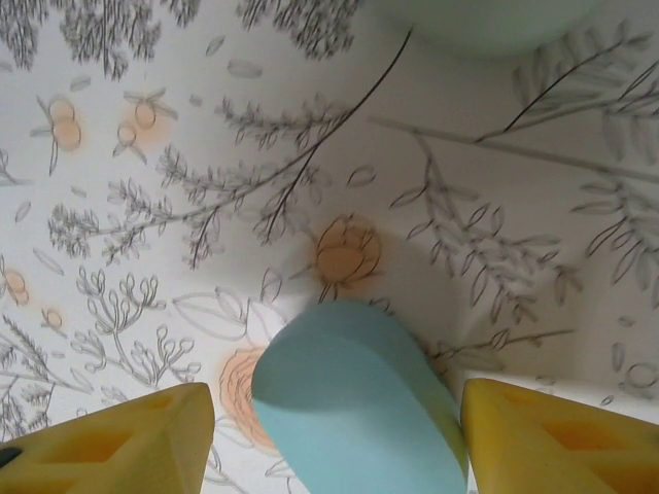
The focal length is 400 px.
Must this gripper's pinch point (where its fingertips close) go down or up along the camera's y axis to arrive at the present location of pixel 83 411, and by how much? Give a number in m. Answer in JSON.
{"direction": "down", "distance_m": 0.030}

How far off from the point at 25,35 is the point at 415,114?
114 millimetres

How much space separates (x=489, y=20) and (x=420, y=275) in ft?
0.184

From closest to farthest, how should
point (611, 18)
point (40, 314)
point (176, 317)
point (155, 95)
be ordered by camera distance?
point (611, 18) < point (155, 95) < point (176, 317) < point (40, 314)

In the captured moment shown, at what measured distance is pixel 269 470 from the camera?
13.5 centimetres

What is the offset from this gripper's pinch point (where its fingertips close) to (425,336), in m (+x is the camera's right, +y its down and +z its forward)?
(0.023, -0.013, 0.010)

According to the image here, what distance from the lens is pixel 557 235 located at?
0.286 feet

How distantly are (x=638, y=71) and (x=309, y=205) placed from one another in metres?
0.073

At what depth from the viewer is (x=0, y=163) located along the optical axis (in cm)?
13.2

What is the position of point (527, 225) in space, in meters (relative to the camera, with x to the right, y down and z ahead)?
(0.043, -0.005, 0.088)

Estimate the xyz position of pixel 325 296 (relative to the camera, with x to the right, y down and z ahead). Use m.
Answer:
(-0.002, 0.014, 0.109)

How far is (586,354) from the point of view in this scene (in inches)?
3.64

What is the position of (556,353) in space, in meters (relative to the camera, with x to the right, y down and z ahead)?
(0.053, 0.025, 0.095)

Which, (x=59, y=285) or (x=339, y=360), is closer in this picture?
(x=339, y=360)

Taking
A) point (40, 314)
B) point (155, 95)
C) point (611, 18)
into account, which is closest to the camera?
point (611, 18)

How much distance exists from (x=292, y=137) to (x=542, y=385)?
8.7 cm

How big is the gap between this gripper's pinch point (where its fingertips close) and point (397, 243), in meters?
0.040

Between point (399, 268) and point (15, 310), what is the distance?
0.148m

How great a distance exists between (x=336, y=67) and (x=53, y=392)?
0.166 meters

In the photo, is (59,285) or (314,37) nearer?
(314,37)

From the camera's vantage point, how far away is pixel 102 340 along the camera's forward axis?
0.142 meters

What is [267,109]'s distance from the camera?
0.325 feet

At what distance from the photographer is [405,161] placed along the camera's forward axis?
0.093 m

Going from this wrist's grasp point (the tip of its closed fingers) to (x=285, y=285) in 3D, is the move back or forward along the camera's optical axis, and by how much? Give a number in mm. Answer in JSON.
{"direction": "forward", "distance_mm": 19}

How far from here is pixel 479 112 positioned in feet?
0.279

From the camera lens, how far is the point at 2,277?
0.149 m
